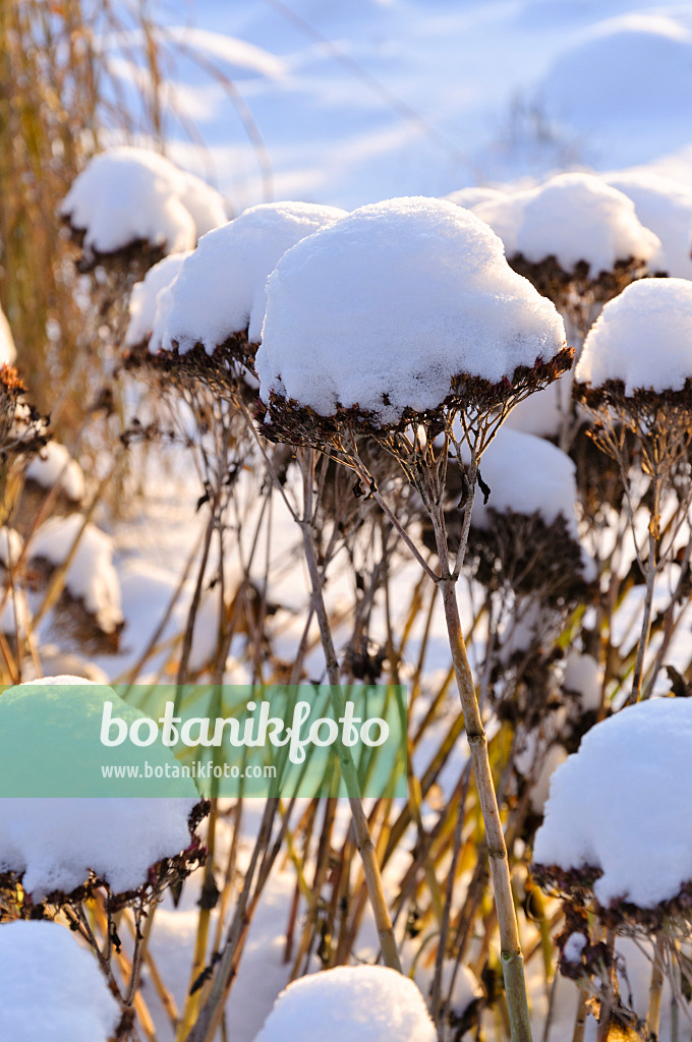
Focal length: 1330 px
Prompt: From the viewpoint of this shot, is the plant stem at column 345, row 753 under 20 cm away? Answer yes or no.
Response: No

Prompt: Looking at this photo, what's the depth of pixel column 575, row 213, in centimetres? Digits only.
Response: 56.7

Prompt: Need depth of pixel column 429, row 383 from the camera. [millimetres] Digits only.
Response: 373

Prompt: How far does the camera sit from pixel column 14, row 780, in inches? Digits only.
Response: 15.3

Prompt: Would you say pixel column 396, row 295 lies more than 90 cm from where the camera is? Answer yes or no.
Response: No

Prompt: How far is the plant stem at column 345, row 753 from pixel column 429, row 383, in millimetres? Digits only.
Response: 151

